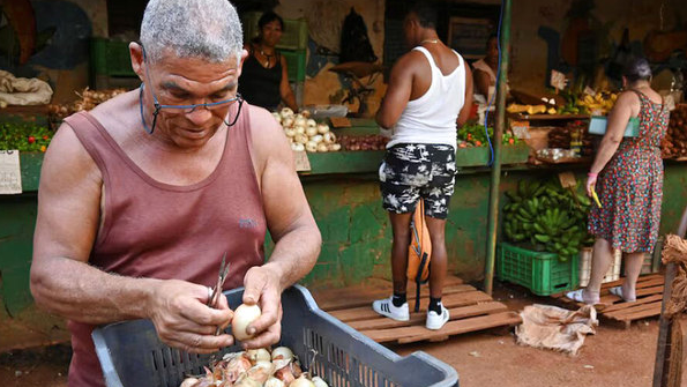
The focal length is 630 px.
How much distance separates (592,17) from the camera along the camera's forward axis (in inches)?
312

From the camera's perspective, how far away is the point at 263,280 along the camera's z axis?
5.57 ft

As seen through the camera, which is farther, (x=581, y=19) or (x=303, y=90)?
(x=581, y=19)

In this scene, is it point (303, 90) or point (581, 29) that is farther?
point (581, 29)

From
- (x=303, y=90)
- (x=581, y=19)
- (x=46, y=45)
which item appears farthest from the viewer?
(x=581, y=19)

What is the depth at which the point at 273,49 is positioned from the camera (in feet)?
19.9

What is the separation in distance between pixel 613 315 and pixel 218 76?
517cm

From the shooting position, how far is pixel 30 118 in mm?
4911

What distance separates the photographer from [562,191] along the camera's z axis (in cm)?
670

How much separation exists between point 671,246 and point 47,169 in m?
2.57

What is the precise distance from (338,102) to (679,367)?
14.9 ft

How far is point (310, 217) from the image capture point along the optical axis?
2.10m

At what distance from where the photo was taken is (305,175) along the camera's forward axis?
555cm

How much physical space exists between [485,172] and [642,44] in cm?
356

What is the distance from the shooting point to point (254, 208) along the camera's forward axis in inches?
75.9

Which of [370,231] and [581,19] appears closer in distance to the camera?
[370,231]

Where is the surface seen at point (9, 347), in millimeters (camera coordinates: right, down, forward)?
(-2568, 1185, 4934)

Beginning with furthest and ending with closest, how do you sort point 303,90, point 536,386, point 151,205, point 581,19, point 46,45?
point 581,19, point 303,90, point 46,45, point 536,386, point 151,205

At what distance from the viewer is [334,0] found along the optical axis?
21.2 ft

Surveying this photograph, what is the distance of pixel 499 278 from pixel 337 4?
3.34 meters

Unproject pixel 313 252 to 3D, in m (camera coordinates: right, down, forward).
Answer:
(-0.09, 0.19, 1.99)

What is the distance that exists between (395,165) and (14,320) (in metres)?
3.18

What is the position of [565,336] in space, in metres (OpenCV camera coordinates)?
(1.91, 1.23, 5.36)
